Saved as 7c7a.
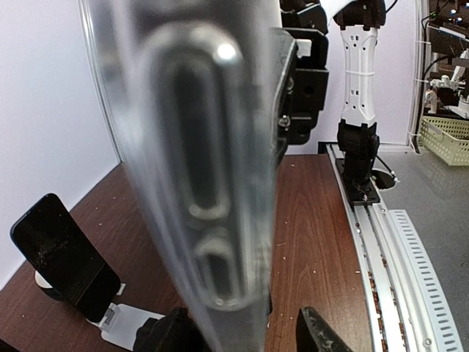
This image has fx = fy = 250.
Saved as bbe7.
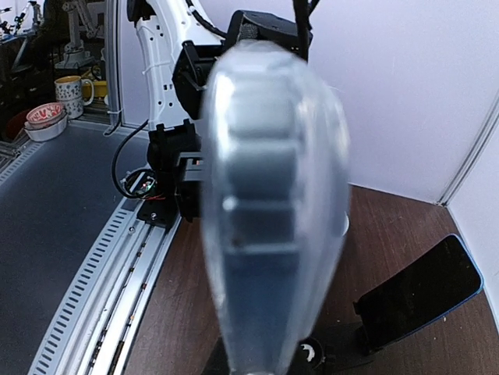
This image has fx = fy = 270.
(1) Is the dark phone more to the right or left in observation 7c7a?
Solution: left
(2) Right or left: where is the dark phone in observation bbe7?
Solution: right
